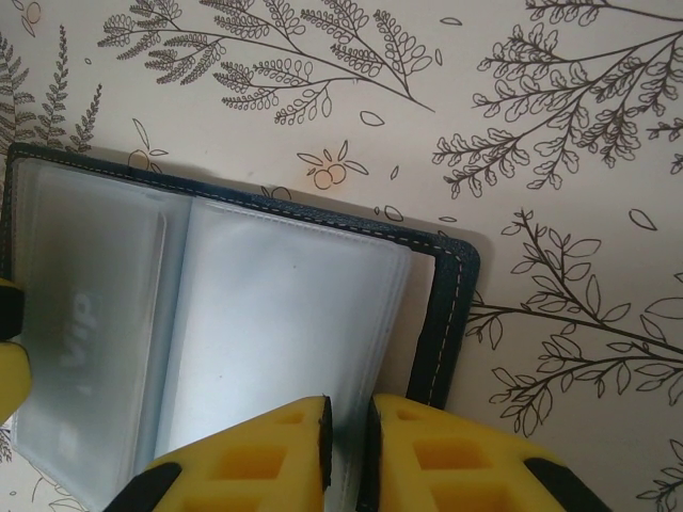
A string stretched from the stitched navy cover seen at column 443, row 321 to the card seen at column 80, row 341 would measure 10.5 cm.
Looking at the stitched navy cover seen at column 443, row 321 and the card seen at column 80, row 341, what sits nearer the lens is the stitched navy cover.
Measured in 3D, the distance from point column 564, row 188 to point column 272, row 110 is 7.3 cm.
